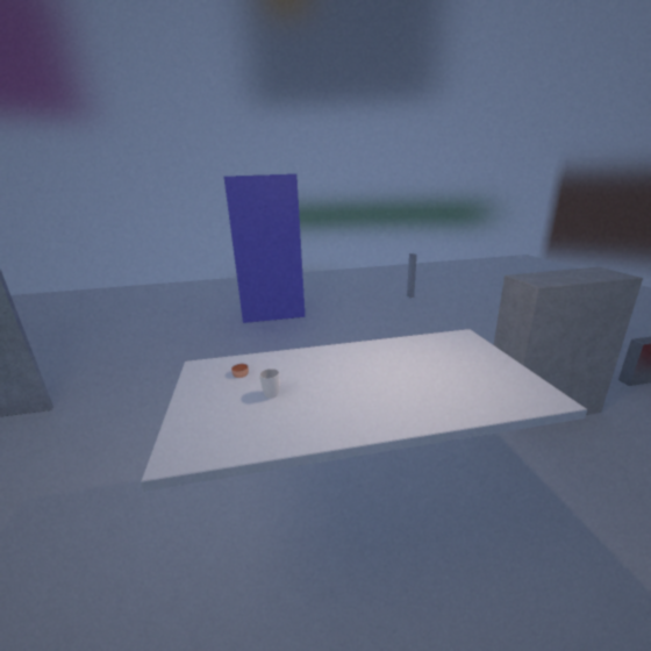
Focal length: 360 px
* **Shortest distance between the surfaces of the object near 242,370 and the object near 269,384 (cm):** 11
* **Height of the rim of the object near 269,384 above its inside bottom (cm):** 6
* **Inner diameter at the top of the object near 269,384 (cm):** 5
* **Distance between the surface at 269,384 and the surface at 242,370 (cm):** 21
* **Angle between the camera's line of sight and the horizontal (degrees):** 22
